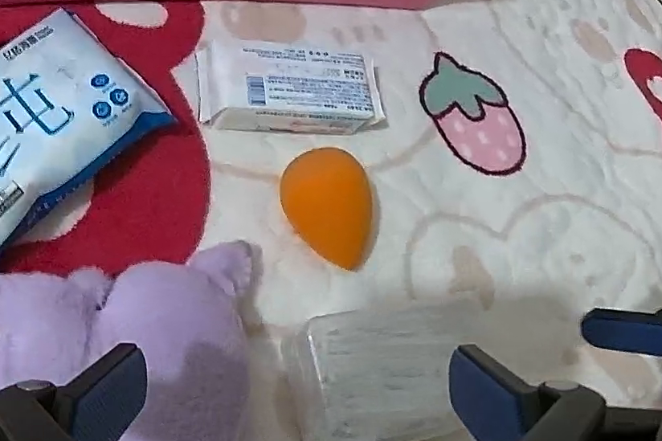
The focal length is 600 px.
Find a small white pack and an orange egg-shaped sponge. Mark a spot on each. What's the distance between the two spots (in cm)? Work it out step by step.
Small white pack: pixel (290, 87), depth ≈ 27.8 cm
Orange egg-shaped sponge: pixel (332, 204), depth ≈ 24.9 cm
Offset across the image ≈ 5.8 cm
Depth offset = 27.8 − 24.9 = 2.9 cm
Distance = √(offset across the image² + depth offset²) = √(5.8² + 2.9²) = 6.5 cm
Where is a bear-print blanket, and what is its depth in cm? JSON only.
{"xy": [569, 216], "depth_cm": 32.8}
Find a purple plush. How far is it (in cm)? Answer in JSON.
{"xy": [166, 353], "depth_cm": 19.5}
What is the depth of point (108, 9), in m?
0.279
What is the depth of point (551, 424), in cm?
8.6
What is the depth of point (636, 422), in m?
0.081
